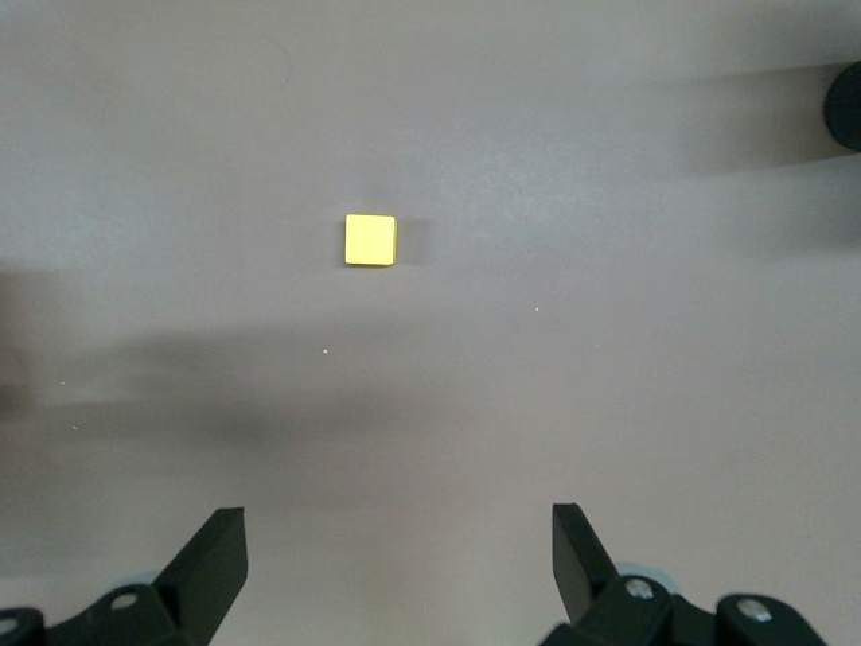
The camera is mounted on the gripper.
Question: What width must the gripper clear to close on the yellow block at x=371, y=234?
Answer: 2.0 inches

